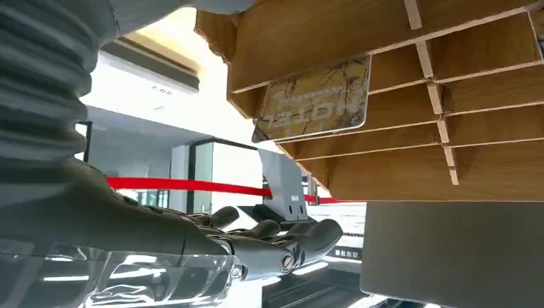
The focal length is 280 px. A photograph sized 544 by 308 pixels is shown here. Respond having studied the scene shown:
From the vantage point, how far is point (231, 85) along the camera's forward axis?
165mm

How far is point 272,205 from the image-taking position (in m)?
1.620

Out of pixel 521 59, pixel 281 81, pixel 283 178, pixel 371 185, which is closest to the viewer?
pixel 521 59

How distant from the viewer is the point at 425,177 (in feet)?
0.695

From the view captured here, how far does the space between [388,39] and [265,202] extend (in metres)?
1.586

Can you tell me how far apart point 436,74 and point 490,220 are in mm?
207

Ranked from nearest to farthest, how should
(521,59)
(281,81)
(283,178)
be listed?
(521,59) < (281,81) < (283,178)

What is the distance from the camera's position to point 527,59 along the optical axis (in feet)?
0.346

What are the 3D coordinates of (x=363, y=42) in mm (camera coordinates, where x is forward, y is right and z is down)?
(119, 39, -49)

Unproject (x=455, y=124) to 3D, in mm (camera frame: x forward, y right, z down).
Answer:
(160, 106, -19)

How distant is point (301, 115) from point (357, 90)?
0.026 meters

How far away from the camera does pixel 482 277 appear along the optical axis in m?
0.242

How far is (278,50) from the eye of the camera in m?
0.148

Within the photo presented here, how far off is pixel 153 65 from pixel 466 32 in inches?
9.85

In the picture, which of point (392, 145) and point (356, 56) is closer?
point (356, 56)

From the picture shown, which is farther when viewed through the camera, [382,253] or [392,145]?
[382,253]

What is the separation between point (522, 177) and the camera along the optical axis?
7.00 inches

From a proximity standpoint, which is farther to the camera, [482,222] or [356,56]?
[482,222]

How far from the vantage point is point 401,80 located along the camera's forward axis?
0.132m

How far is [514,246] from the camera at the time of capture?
0.237 m

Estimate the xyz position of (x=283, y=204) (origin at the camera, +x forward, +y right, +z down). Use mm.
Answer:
(1558, 61, 270)

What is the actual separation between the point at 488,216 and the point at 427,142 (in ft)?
0.515

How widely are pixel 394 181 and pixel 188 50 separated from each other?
222 mm
